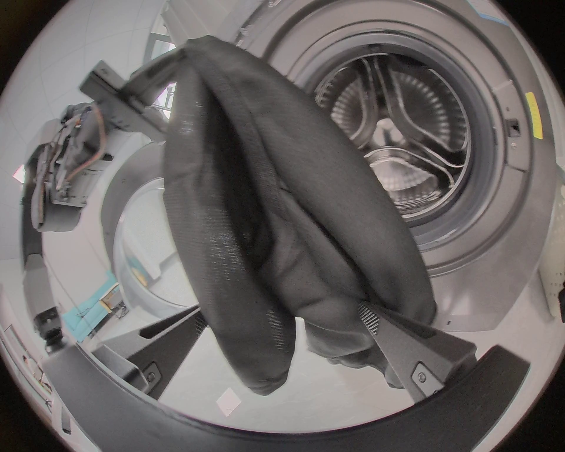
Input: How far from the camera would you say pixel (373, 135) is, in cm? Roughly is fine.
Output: 36
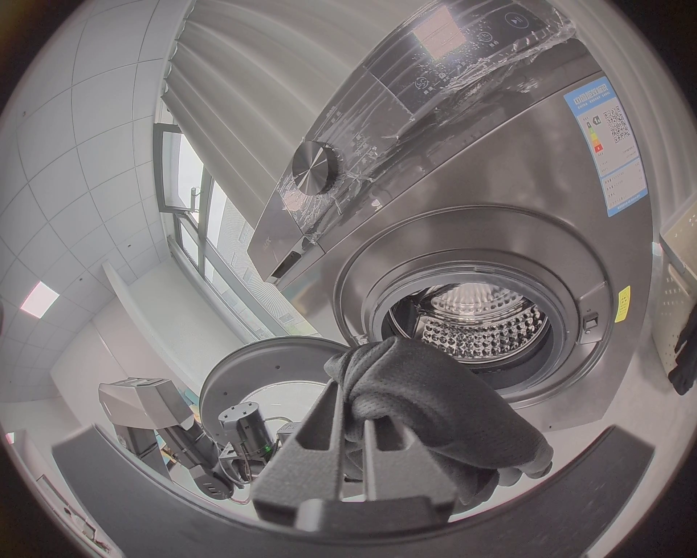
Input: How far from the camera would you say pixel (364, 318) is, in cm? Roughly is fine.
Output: 33
